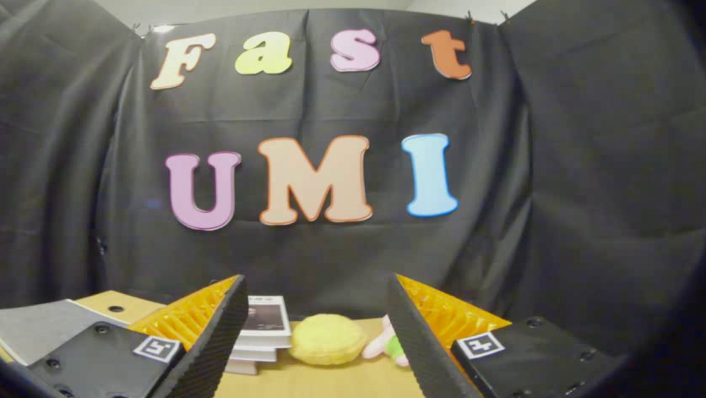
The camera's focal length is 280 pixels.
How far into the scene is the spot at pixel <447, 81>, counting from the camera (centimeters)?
92.5 centimeters
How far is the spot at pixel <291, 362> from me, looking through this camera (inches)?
19.3 inches
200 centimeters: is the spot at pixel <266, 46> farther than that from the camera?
no
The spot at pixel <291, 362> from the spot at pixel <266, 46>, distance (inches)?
47.1 inches
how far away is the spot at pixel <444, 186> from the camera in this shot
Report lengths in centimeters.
89.7 centimeters
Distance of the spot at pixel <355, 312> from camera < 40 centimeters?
no
